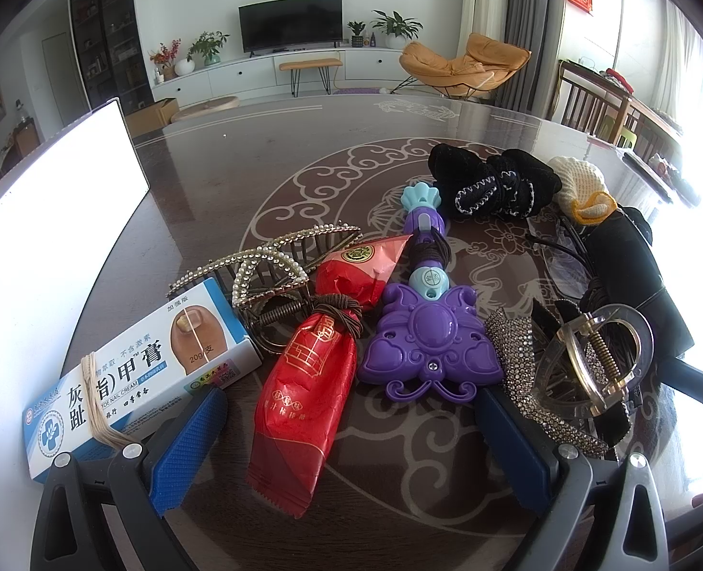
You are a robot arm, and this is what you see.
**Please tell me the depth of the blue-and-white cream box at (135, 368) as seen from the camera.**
Around 8.9 cm

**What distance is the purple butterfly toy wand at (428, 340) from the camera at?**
Around 10.2 cm

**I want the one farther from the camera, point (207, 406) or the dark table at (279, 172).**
The dark table at (279, 172)

